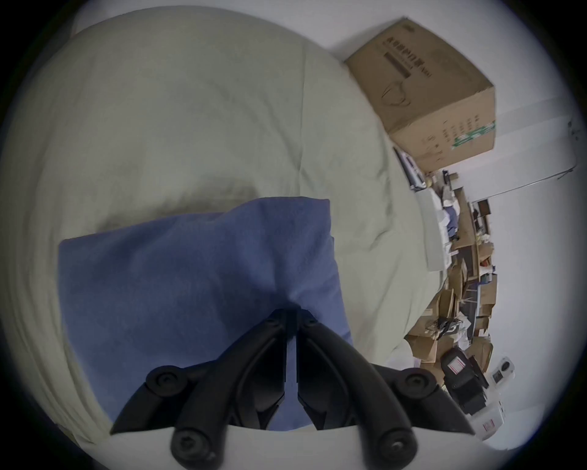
1. State how much farther from the camera point (355, 299) is than point (164, 294). No need to be exact.
0.12 m
2. I'm wondering how far point (207, 325) is from point (418, 110). No need to be exact.
0.75 m
3. What's the distance from my viewpoint to point (207, 325)? No need to be exact.
0.11 m
4. From the camera, how far is point (248, 115)? No need to be exact.
0.18 m
5. Point (200, 151) vs point (263, 154), which is nearer the lens?
point (200, 151)
6. Point (418, 110) — depth? No need to be exact.
0.39 m
7. How far is point (164, 294) away from point (263, 154)? No need to be exact.
0.17 m
